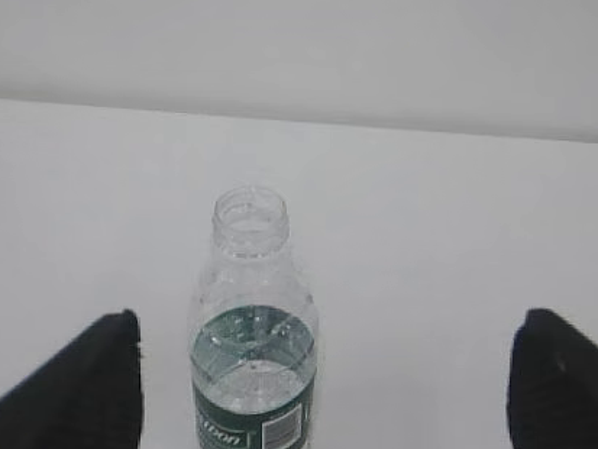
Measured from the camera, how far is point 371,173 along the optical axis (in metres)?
0.560

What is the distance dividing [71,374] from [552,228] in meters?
0.473

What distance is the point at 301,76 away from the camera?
59.6 centimetres

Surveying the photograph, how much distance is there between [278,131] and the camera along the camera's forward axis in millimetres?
598

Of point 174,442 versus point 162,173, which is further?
point 162,173

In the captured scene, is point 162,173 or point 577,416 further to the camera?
point 162,173

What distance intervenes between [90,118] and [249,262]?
0.377 m

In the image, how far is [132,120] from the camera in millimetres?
602

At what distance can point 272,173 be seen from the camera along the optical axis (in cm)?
55.7

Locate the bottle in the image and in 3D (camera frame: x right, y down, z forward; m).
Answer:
(254, 357), at (-0.019, 0.056, 0.303)

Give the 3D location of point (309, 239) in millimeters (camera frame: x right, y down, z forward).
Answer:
(7, 11, 505)

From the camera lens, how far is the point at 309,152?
1.896ft

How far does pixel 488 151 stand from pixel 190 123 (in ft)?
0.826

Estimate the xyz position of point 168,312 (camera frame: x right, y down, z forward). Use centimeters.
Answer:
(-8.2, 5.5, 45.4)

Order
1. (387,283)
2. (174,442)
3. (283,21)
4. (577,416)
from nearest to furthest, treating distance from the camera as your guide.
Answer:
1. (577,416)
2. (174,442)
3. (387,283)
4. (283,21)

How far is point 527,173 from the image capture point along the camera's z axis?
56.3 cm

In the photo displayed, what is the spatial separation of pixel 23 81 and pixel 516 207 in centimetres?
42.9

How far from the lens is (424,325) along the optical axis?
451 millimetres
